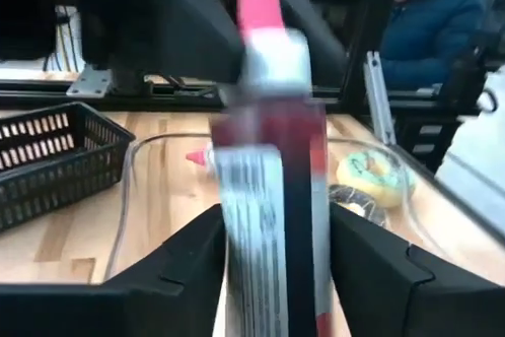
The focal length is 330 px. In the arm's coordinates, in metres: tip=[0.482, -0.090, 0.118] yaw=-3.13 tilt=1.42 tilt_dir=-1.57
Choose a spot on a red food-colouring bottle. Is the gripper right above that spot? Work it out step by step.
Red food-colouring bottle: pixel (270, 152)
Spot straight below the gripper: (277, 214)
Error right in the image ≈ -0.008 m
Error up in the image ≈ -0.017 m (measured parallel to the ground, though from here the point appears above the landing spot)
Image right, in the arm's axes = (cos(yaw), sin(yaw)) = (cos(-3.13), sin(-3.13)) = (-1.000, -0.012)
Image up, in the arm's axes = (-sin(yaw), cos(yaw)) = (0.012, -1.000)
Move = error right × image right + error up × image up = -0.008 × (-1.000, -0.012) + (-0.017) × (0.012, -1.000) = (0.008, 0.017) m
Target = tip + move = (0.482, -0.090) + (0.008, 0.017) = (0.490, -0.073) m
Length of the move = √(0.008² + 0.017²) = 0.019 m
Lined up (within 0.02 m)? 0.019 < 0.02, so yes
